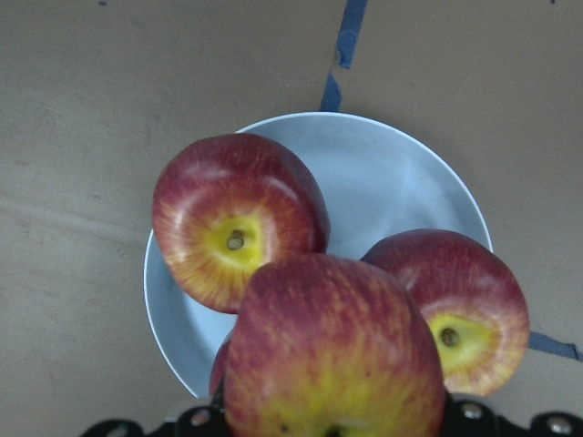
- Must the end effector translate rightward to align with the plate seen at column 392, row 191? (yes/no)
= Yes
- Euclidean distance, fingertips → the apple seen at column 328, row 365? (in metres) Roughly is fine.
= 0.06
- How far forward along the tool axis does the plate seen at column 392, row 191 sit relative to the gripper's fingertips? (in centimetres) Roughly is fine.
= 7
